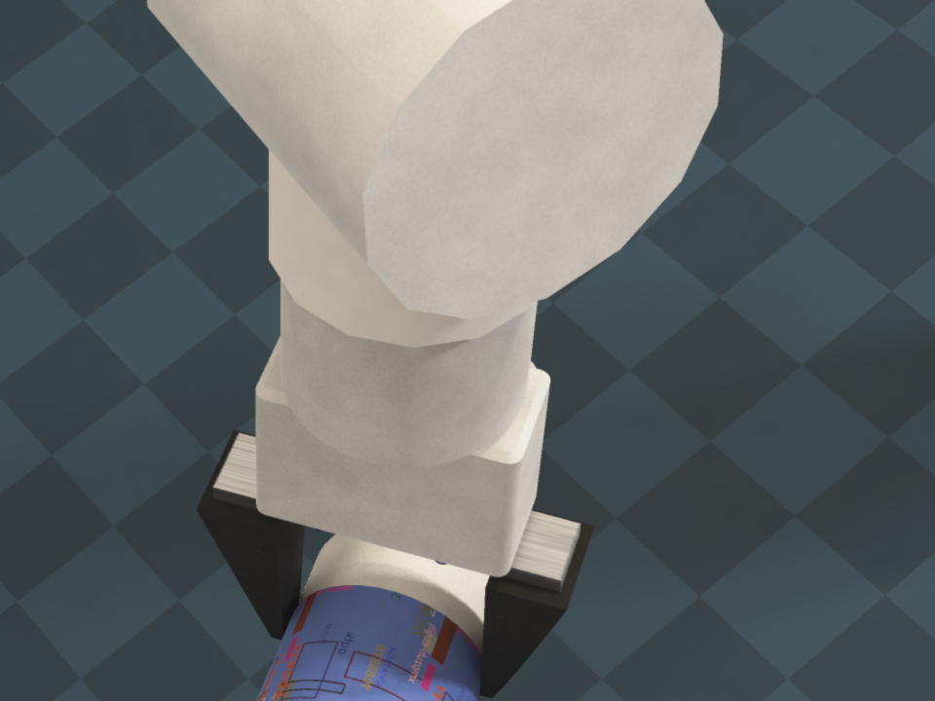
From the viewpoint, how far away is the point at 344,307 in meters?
0.590

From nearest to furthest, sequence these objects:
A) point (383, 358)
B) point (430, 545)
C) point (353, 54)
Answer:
1. point (353, 54)
2. point (383, 358)
3. point (430, 545)

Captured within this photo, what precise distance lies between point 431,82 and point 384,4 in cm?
2.1

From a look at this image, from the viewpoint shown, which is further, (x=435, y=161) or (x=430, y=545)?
(x=430, y=545)

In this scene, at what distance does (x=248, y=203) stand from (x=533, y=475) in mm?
535

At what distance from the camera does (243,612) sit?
1060 millimetres

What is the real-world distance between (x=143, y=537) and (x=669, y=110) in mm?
586

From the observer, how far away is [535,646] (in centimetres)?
70.5

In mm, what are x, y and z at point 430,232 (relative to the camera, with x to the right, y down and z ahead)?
(-8, -25, 534)

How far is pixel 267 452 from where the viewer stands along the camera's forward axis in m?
0.668

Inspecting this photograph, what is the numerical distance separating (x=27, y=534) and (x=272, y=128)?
59.5 centimetres

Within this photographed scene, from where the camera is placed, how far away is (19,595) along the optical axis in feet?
3.575

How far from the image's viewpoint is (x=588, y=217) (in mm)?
561

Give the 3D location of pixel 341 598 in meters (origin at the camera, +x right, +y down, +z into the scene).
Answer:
(-0.036, 0.071, 0.725)

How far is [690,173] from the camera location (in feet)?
3.747

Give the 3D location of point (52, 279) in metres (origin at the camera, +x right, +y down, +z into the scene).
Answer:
(-0.195, -0.033, 1.188)

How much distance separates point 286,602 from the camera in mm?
736

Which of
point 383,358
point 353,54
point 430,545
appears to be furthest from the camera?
point 430,545

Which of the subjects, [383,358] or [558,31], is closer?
[558,31]

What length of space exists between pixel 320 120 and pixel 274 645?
55.3cm

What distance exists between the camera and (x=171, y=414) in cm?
112.8

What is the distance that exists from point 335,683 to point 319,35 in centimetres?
24.0

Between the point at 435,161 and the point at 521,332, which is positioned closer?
the point at 435,161
